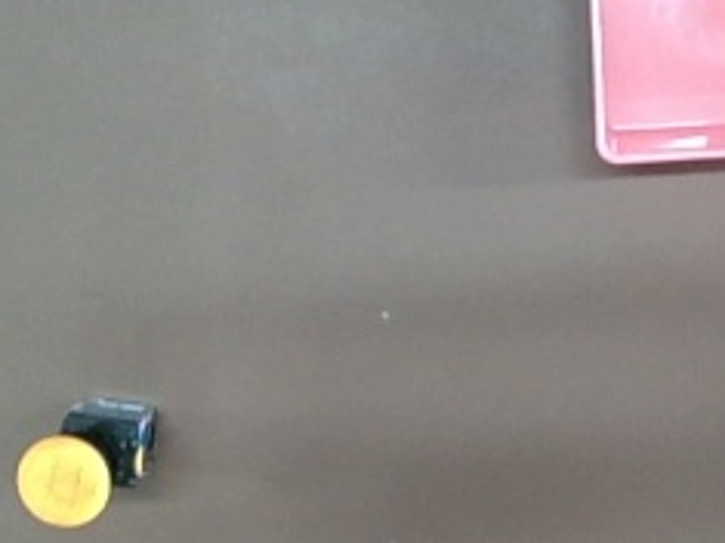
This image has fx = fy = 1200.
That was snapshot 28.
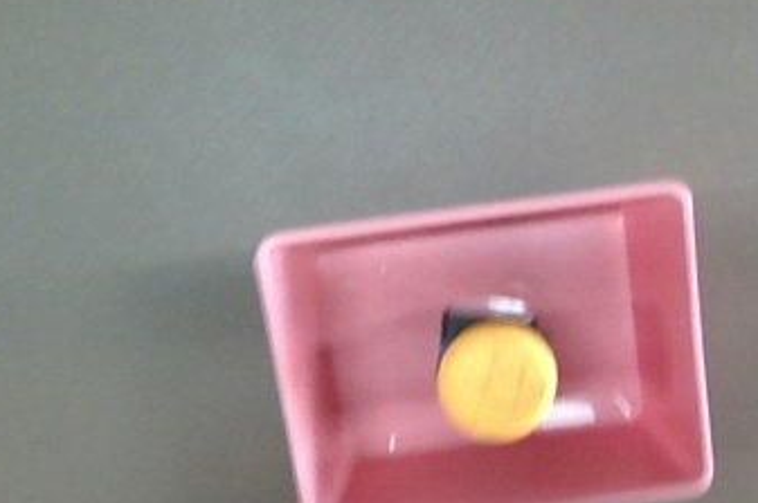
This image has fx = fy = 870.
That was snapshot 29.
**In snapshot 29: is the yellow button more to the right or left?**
right

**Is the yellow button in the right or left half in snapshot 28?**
left

